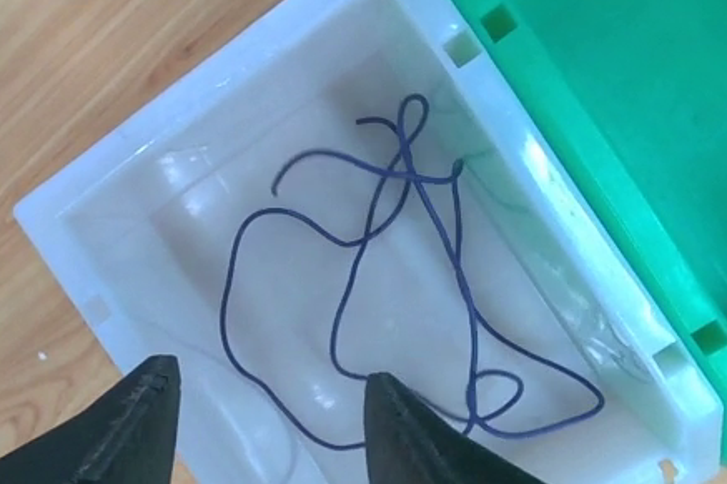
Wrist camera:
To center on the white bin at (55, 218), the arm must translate left.
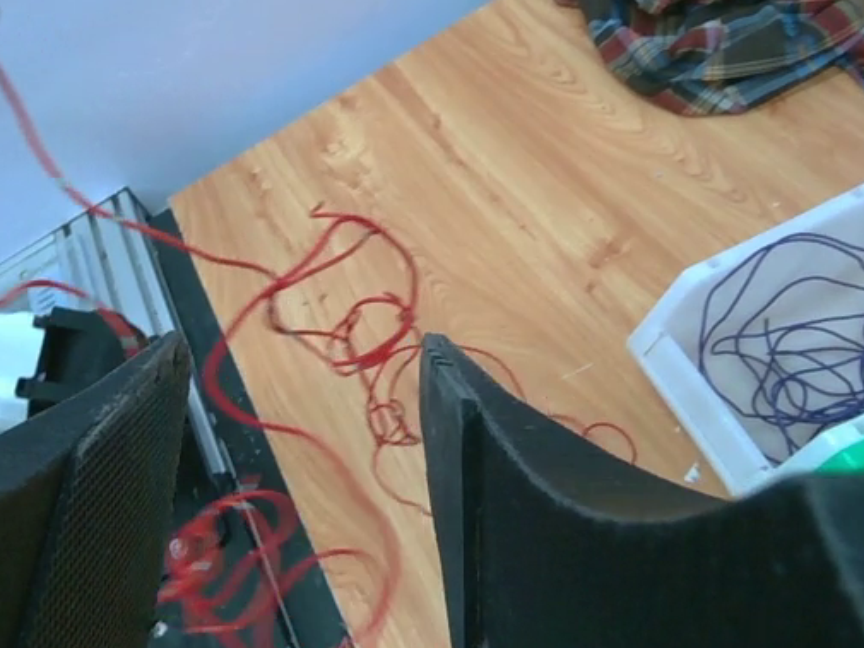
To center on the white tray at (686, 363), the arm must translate right.
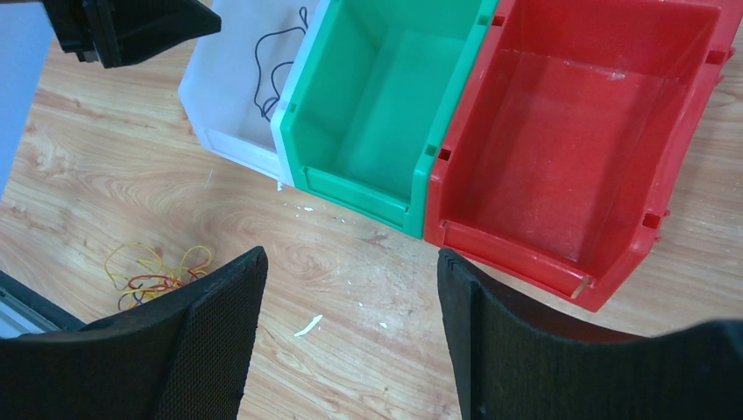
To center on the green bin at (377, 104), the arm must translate right.
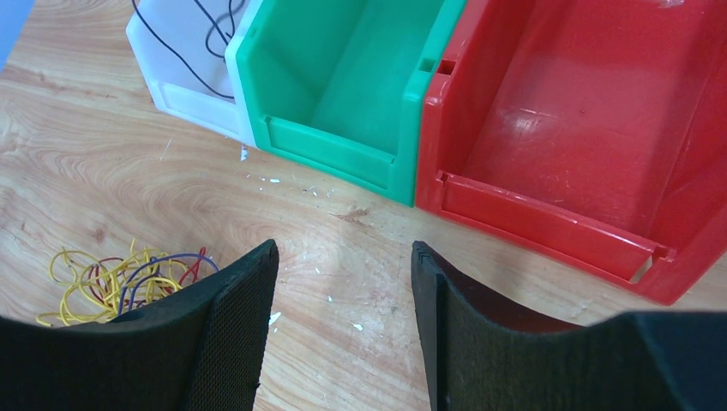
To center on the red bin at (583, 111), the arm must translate right.
